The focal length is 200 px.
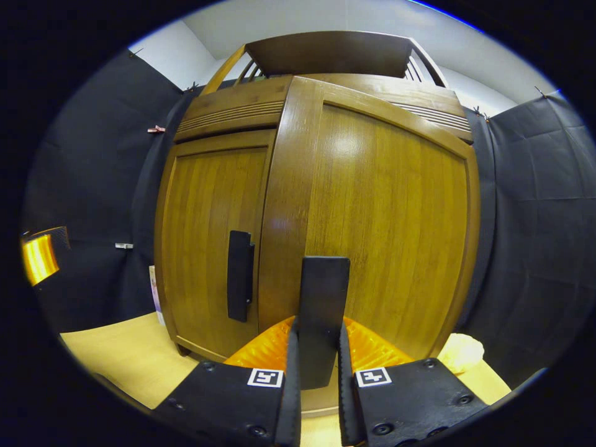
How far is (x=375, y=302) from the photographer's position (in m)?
0.169

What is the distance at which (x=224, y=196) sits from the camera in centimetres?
29.8

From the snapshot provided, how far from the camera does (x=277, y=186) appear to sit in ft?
0.498

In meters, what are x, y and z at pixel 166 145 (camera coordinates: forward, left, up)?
(0.827, 0.719, 0.475)

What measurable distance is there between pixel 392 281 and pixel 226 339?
0.317m

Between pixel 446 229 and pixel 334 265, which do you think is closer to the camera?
pixel 334 265

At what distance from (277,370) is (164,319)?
17.47 inches

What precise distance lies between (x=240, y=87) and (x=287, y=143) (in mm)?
327

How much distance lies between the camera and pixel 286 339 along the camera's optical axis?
0.103 meters

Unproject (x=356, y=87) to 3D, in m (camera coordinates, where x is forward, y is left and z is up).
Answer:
(0.254, -0.092, 0.267)

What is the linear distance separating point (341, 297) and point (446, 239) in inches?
6.21

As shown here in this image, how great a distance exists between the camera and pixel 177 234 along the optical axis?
317 millimetres

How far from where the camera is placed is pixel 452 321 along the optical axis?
0.619 feet

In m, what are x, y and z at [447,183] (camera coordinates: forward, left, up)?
(0.179, -0.172, 0.055)

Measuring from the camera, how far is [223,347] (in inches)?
11.80

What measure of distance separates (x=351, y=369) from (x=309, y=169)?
0.153 m

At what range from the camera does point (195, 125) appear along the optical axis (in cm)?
32.6

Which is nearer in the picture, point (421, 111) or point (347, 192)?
point (347, 192)

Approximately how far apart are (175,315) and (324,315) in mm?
381

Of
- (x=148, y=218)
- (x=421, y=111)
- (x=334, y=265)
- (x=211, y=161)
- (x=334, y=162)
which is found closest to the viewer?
(x=334, y=265)

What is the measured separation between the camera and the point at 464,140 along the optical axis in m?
0.199

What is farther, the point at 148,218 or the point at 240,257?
the point at 148,218

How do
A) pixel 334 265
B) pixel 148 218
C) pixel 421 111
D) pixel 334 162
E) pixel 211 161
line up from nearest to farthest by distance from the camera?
1. pixel 334 265
2. pixel 334 162
3. pixel 421 111
4. pixel 211 161
5. pixel 148 218
